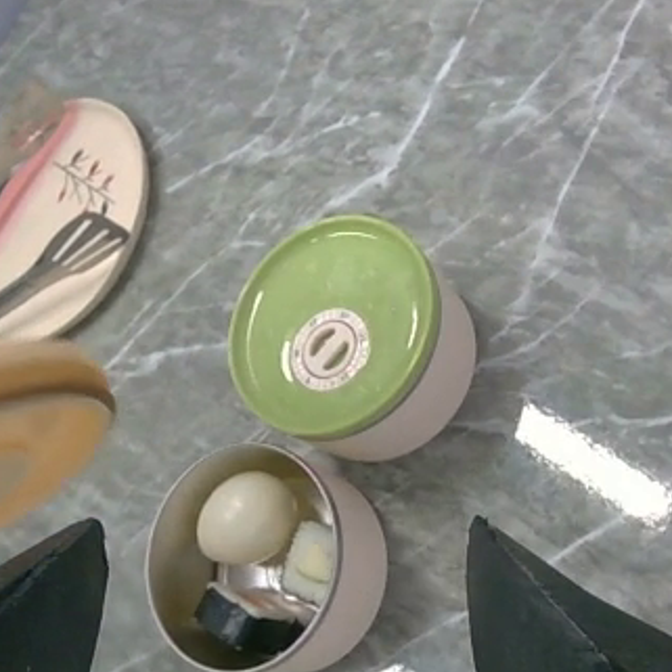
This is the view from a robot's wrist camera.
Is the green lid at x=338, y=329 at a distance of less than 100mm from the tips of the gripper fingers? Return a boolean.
false
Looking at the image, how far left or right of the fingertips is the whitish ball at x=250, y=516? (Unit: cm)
2.8cm to the left
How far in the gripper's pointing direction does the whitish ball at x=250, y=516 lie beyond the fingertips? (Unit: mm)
166mm
